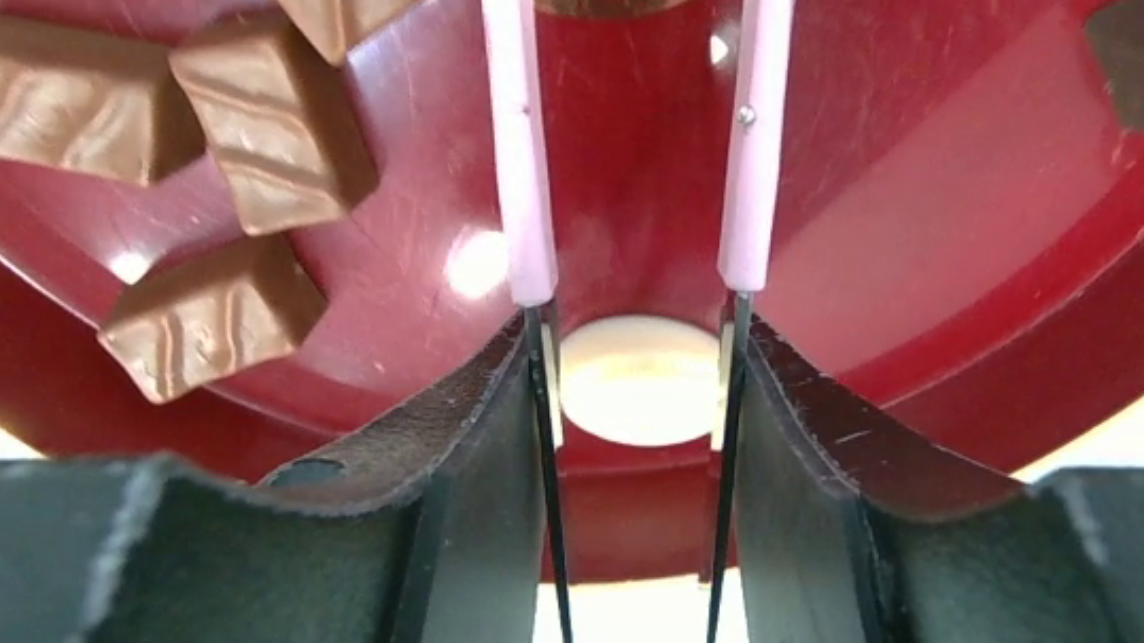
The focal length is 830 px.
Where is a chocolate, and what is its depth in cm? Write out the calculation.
Pixel: (52, 96)
Edge pixels: (67, 168), (89, 31)
Size in pixels = √((89 - 67)² + (168 - 31)²) = 139 px
Physical size ≈ 2.2 cm
Distance from the camera = focal length × physical size / size in pixels = 830 × 2.2 / 139 = 13.1 cm
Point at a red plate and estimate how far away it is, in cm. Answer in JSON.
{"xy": [1000, 266], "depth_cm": 17.6}
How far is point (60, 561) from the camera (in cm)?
3.2
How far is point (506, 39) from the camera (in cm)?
11.4
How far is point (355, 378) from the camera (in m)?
0.176
